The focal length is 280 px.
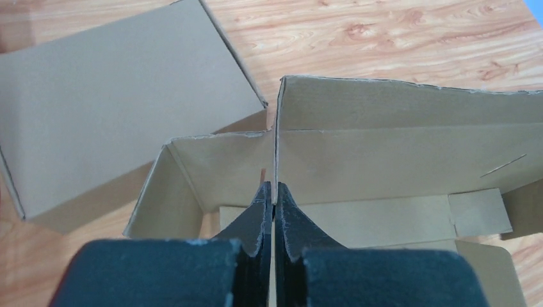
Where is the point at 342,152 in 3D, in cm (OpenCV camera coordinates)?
(4.9, -0.3, 20.3)

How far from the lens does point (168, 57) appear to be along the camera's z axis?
0.318 metres

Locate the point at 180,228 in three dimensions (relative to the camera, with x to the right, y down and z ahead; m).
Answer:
(-0.086, 0.065, 0.249)

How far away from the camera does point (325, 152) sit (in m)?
0.201

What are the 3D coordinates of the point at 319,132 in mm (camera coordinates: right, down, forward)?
(27, -15, 174)

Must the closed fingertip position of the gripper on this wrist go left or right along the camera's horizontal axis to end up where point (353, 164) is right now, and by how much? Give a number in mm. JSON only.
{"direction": "right", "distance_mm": 63}

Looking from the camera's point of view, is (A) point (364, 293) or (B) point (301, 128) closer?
(A) point (364, 293)

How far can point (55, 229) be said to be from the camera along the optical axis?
0.285 metres

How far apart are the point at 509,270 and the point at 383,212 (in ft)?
0.441

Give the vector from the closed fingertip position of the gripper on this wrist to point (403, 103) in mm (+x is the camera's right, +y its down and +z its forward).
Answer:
(73, -47, 6)

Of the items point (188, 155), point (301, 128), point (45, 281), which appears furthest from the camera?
point (45, 281)

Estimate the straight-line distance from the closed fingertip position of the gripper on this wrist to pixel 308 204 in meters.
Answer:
0.166

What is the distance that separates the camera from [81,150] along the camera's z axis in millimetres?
273

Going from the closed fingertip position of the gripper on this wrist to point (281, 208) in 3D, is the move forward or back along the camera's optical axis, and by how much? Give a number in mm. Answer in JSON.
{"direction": "back", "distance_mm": 44}

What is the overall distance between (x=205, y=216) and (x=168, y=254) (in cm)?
30.0

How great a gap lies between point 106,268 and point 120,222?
13.05 inches

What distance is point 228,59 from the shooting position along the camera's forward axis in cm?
32.7

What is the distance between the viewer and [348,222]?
12.04 inches

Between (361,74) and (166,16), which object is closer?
(166,16)

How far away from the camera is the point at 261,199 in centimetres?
11.6

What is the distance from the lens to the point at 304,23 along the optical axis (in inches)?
17.28

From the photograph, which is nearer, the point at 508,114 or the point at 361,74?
the point at 508,114

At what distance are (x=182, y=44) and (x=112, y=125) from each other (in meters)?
0.124

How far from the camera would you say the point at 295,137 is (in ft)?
0.586

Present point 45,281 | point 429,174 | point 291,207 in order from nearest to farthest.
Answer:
point 291,207 → point 429,174 → point 45,281

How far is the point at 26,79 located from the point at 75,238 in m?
0.177

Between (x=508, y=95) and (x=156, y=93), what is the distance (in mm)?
304
